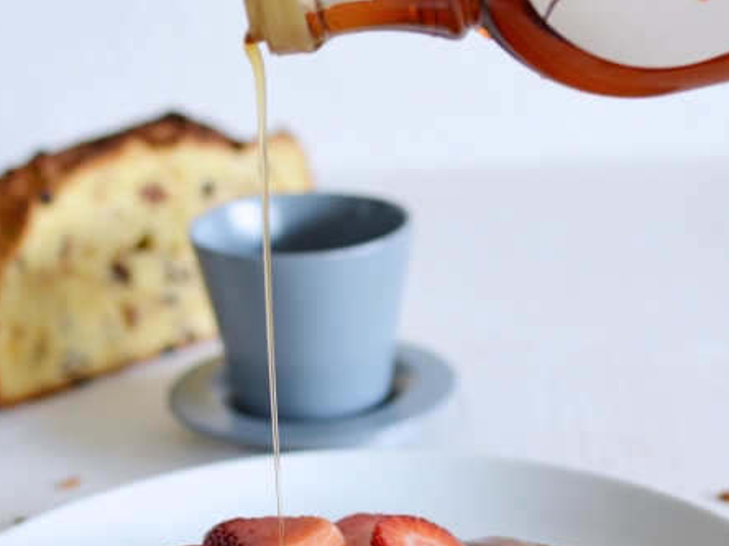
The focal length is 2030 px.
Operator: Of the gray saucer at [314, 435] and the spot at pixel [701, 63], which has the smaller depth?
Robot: The gray saucer at [314, 435] and the spot at pixel [701, 63] differ in depth, and the closer of them is the spot at pixel [701, 63].
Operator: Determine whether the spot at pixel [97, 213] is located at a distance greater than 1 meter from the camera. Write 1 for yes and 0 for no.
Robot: 0
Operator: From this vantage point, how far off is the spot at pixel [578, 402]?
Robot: The distance between the camera and the spot at pixel [578, 402] comes out to 0.665 meters.
